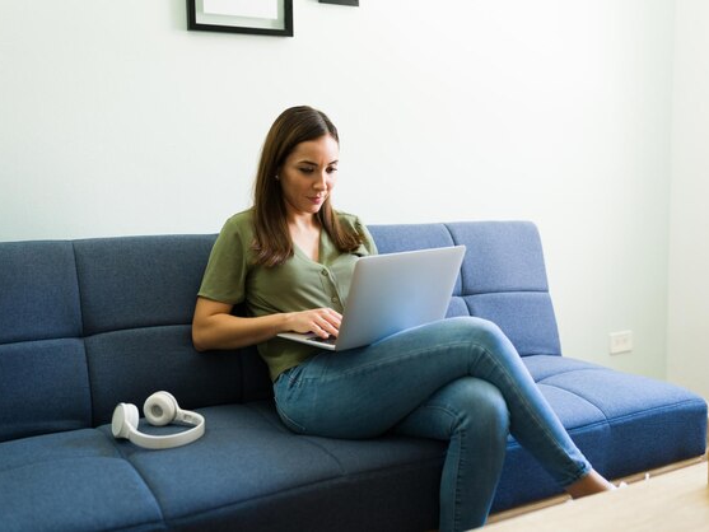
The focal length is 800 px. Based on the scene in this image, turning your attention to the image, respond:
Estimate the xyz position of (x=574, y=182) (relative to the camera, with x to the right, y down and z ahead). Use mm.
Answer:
(896, -339, 3245)

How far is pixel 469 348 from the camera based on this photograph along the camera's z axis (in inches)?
70.2

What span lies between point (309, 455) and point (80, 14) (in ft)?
4.54

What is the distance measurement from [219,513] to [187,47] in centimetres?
144

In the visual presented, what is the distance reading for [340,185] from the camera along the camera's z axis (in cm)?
269

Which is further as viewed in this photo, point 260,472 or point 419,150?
point 419,150

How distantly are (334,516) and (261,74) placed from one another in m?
1.44

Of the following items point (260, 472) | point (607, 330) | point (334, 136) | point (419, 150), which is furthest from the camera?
point (607, 330)

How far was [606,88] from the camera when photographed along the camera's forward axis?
3.27 metres

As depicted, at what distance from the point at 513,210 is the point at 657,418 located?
1.16 metres

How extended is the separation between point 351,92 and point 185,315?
3.34 ft

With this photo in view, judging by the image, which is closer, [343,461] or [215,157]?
[343,461]

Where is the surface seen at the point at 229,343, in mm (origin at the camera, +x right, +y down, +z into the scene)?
(-312, 193, 2016)

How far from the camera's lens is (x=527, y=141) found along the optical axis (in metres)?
3.10

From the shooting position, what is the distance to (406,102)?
2815mm

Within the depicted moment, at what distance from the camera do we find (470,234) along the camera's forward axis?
2608 millimetres

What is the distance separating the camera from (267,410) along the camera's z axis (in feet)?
6.79

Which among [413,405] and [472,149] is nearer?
[413,405]

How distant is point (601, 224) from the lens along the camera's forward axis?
332cm

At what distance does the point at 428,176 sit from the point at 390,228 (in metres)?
0.50

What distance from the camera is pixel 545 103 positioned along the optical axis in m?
3.13

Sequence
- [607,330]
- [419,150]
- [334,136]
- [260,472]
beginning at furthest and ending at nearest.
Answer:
[607,330]
[419,150]
[334,136]
[260,472]

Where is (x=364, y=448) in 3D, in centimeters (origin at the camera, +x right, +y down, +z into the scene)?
(2, 40, 177)
